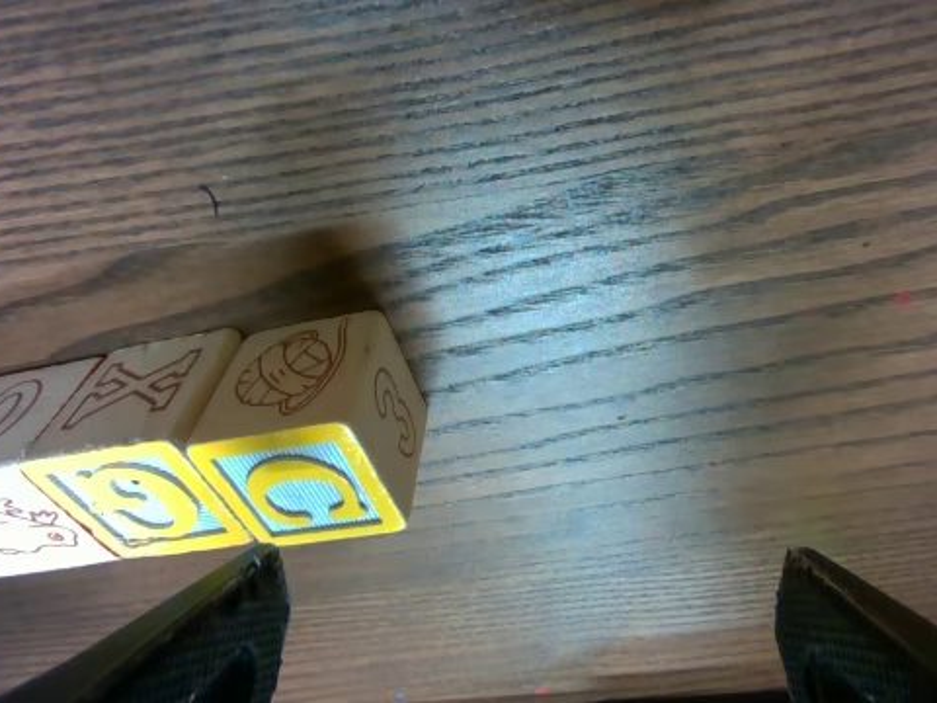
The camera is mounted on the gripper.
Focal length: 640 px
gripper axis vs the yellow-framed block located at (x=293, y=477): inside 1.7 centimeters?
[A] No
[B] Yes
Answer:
[A] No
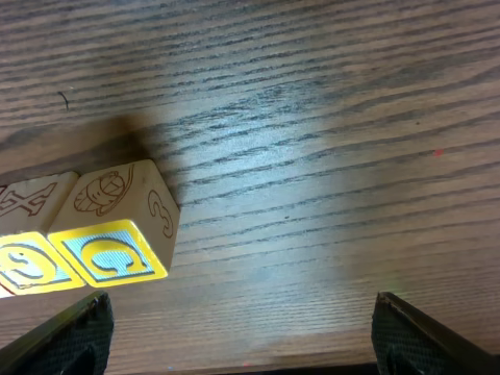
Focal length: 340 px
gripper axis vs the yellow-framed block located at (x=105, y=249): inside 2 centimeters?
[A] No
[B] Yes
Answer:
[A] No
